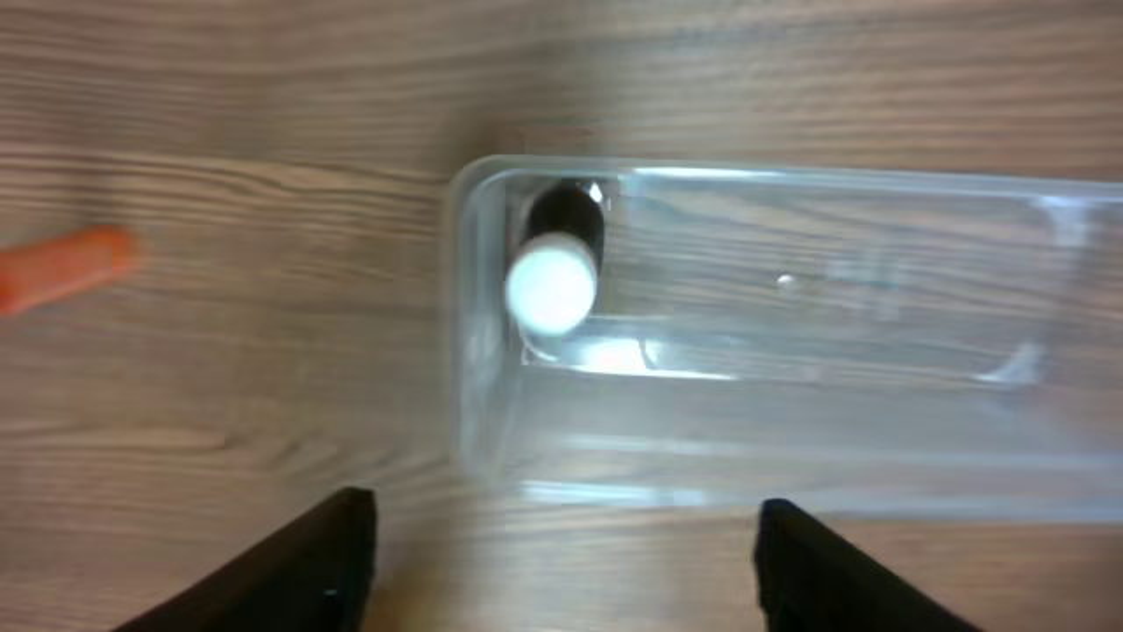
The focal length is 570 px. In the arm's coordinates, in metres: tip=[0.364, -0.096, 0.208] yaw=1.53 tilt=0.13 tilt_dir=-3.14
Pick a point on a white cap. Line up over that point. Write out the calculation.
White cap: pixel (551, 274)
Spot straight below the gripper: (563, 324)
Error right in the picture ≈ -0.004 m
Error up in the picture ≈ 0.018 m
Picture right, in the arm's axes = (cos(yaw), sin(yaw)) = (cos(1.53), sin(1.53)) = (0.041, 0.999)
Picture up, in the arm's axes = (-sin(yaw), cos(yaw)) = (-0.999, 0.041)
Move = error right × picture right + error up × picture up = -0.004 × (0.041, 0.999) + 0.018 × (-0.999, 0.041) = (-0.018, -0.003) m
New position = tip + move = (0.364, -0.096) + (-0.018, -0.003) = (0.346, -0.099) m
Distance to move = √((-0.018)² + (-0.003)²) = 0.018 m
Lined up before the move (within 0.02 m)? 0.018 < 0.02, so yes
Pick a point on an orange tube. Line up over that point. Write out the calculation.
Orange tube: pixel (53, 269)
Spot straight below the gripper: (563, 324)
Error right in the picture ≈ -0.229 m
Error up in the picture ≈ 0.000 m
Picture right, in the arm's axes = (cos(yaw), sin(yaw)) = (cos(1.53), sin(1.53)) = (0.041, 0.999)
Picture up, in the arm's axes = (-sin(yaw), cos(yaw)) = (-0.999, 0.041)
Move = error right × picture right + error up × picture up = -0.229 × (0.041, 0.999) + 0.000 × (-0.999, 0.041) = (-0.009, -0.229) m
New position = tip + move = (0.364, -0.096) + (-0.009, -0.229) = (0.355, -0.325) m
Distance to move = √((-0.009)² + (-0.229)²) = 0.229 m
Lined up before the move (within 0.02 m)? 0.229 ≥ 0.02, so no
